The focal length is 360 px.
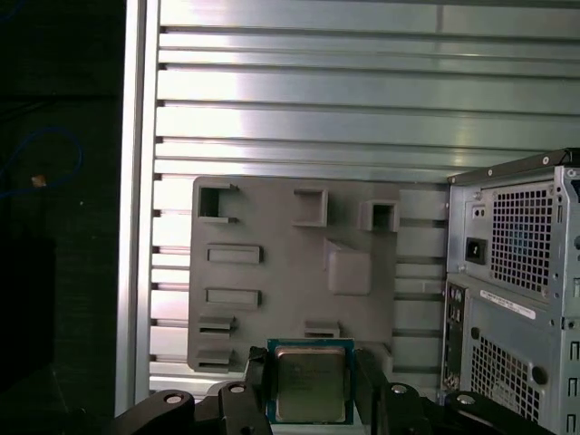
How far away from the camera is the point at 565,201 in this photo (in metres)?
0.212

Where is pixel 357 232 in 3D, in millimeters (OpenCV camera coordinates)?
(71, 11, 379)

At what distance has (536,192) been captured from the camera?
10.21 inches

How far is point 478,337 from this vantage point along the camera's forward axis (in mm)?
305

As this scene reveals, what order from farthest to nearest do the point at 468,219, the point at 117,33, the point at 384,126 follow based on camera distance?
1. the point at 117,33
2. the point at 384,126
3. the point at 468,219

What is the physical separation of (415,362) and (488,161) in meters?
0.231

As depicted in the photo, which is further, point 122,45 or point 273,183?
point 122,45

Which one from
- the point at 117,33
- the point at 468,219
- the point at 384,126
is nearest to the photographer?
the point at 468,219

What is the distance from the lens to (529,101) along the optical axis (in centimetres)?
38.0

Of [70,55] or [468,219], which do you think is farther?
[70,55]

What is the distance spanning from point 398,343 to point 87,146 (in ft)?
4.073

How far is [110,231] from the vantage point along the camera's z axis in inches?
48.55

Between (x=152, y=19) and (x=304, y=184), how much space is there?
0.244 metres

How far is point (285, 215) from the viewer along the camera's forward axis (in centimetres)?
37.9

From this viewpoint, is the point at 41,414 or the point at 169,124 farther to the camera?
the point at 41,414

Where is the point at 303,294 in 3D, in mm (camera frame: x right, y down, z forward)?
(13, 76, 380)

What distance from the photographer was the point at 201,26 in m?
0.386

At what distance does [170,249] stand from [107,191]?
0.989 metres

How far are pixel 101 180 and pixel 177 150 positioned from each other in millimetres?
997

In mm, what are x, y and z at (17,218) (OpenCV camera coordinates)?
(-953, -11, 1238)

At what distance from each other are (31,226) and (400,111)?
1.340 metres

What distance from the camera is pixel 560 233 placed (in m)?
0.216

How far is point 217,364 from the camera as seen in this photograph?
365 millimetres
